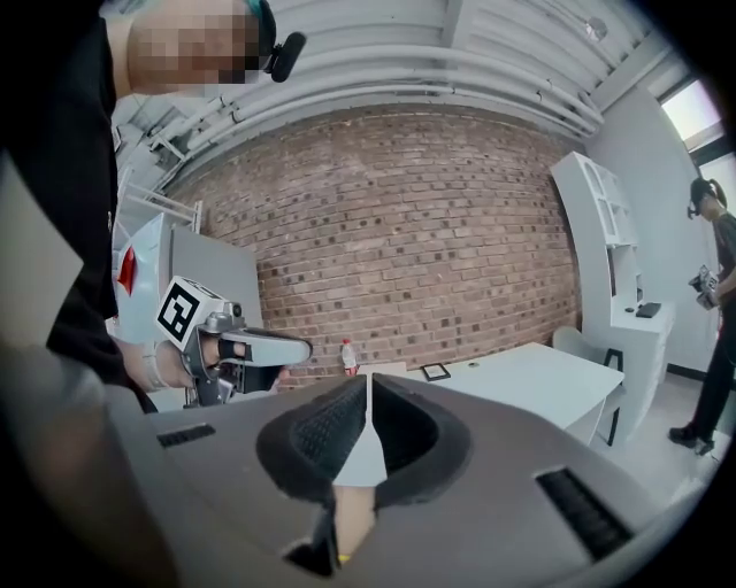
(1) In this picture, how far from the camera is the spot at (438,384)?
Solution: 0.680 m.
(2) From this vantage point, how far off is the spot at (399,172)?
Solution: 0.901 m.
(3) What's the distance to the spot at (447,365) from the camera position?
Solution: 0.834 m.
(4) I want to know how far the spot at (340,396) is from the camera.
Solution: 0.077 m.
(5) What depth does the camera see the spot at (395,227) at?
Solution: 0.894 m.
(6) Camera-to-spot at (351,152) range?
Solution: 0.920 m.
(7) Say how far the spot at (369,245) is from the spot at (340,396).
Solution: 0.869 m.
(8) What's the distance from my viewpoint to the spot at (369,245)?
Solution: 0.900 m.
